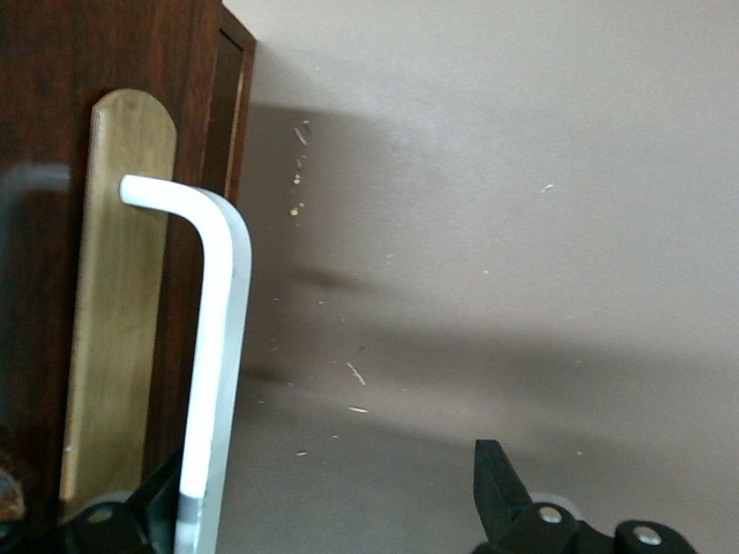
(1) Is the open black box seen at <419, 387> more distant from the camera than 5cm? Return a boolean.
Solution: can't see any open black box
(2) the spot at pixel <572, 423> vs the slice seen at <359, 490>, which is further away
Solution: no slice visible
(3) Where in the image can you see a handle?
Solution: <214, 347>
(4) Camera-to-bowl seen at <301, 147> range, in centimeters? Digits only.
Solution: bowl not found
